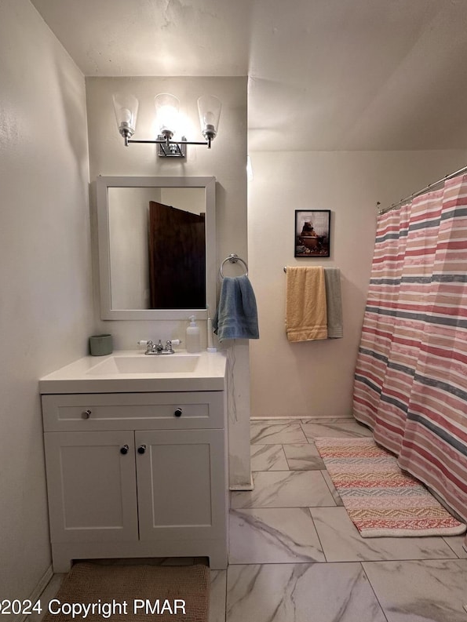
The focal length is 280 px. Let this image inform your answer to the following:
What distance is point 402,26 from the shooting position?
1164 millimetres

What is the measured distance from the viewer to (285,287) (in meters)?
2.39

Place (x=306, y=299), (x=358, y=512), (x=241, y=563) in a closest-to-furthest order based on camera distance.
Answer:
1. (x=241, y=563)
2. (x=358, y=512)
3. (x=306, y=299)

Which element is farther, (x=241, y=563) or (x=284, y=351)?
(x=284, y=351)

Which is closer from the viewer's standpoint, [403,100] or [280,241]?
[403,100]

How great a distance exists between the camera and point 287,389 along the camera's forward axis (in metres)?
2.47

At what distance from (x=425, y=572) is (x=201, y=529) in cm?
94

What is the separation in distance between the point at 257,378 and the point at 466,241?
5.61 feet

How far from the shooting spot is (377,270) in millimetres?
2264

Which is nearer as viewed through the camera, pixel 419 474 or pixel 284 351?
pixel 419 474

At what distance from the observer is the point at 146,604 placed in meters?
1.08

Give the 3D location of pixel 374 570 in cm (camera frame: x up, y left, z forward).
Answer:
(-107, -59, 120)

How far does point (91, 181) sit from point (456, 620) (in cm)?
245

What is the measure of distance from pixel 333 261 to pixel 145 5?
1.93 meters

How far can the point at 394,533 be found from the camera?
1.36m

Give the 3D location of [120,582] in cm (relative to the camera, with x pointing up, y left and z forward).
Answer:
(-107, 44, 115)

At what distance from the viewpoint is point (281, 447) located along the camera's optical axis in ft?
6.82

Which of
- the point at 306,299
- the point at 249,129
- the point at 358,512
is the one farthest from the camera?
the point at 306,299

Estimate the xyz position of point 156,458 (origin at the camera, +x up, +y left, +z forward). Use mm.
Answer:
(-592, 309, 1164)

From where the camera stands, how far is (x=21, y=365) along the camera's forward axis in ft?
3.43

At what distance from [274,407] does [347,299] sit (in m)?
1.12

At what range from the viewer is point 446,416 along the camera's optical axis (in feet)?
4.90

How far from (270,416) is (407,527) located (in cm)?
122
